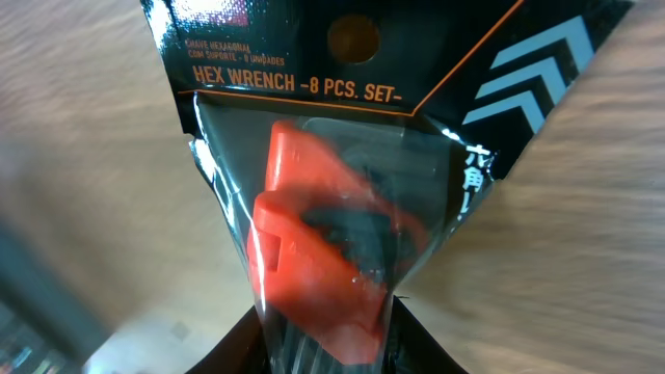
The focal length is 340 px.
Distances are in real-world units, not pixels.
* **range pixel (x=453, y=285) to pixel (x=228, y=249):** 9.7 cm
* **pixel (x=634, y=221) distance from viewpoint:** 7.2 cm
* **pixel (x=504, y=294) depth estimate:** 9.8 cm
